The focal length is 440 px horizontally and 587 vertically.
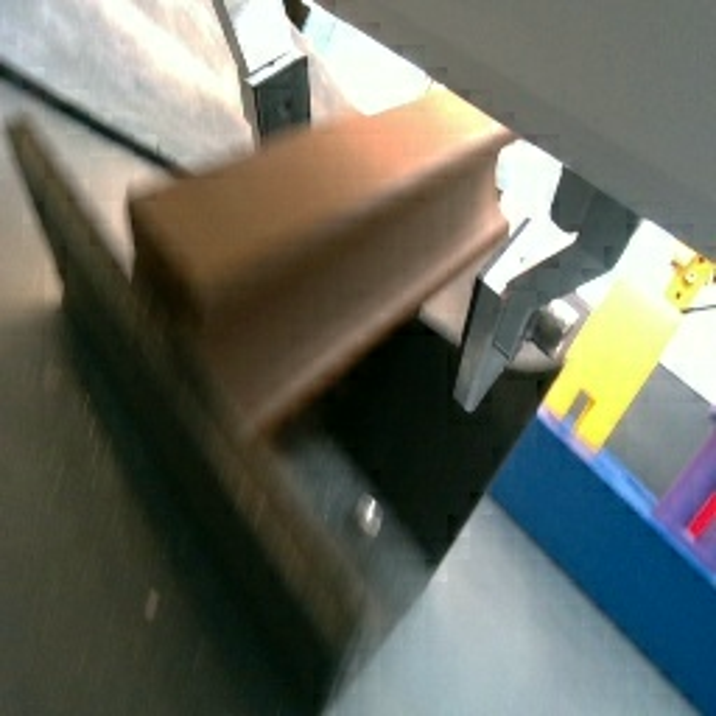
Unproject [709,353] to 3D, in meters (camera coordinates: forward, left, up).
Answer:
(0.658, -0.547, 0.005)

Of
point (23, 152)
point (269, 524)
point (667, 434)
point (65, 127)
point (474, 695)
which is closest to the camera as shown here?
point (269, 524)

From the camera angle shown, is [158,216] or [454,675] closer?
[158,216]

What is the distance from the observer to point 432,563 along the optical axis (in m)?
0.153

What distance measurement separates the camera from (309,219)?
0.345ft

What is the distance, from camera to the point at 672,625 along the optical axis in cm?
24.6

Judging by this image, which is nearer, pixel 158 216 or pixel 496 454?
pixel 158 216

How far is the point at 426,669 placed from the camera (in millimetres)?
124

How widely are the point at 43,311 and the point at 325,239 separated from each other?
8.5 cm

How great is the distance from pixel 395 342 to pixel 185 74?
0.292m

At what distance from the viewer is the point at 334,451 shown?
16.3 cm

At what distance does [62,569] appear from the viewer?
0.079 metres

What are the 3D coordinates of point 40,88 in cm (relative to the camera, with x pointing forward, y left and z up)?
(24.9, 17.8, 11.7)

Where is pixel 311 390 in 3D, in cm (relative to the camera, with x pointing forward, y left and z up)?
(12.4, 1.1, -0.7)

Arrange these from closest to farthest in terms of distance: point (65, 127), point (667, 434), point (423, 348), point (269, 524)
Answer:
point (269, 524)
point (423, 348)
point (65, 127)
point (667, 434)

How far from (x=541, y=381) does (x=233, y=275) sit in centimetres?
9.8

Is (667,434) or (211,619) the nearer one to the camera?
(211,619)

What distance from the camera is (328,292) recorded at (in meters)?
0.120

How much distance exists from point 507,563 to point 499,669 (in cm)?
7.6

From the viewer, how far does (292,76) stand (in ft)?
0.507

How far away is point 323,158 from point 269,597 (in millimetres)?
83

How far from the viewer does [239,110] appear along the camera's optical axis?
404 millimetres

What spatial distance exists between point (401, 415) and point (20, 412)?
0.365 feet
